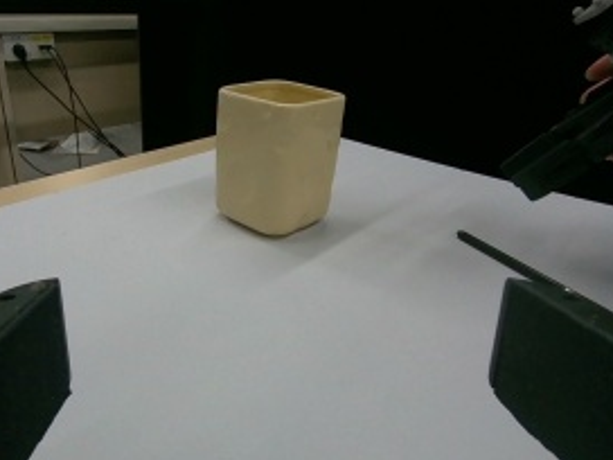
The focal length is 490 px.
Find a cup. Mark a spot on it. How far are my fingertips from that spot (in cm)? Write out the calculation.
Where the fingertips would meet: at (283, 298), depth ~ 11.4 cm
Cup: at (278, 113), depth ~ 35.5 cm
Forward = object depth - fingertip depth = 35.5 - 11.4 = 24.1 cm
Right of the fingertips ~ 1.7 cm
Down from the fingertips ~ -11.8 cm
Distance = sqrt(forward**2 + right**2 + down**2) = sqrt(24.1**2 + 1.7**2 + (-11.8)**2) = 26.9 cm
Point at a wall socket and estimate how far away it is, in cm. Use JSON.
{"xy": [32, 41], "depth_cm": 145.0}
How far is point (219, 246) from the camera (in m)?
0.394
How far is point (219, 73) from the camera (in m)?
1.201
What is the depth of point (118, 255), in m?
0.371
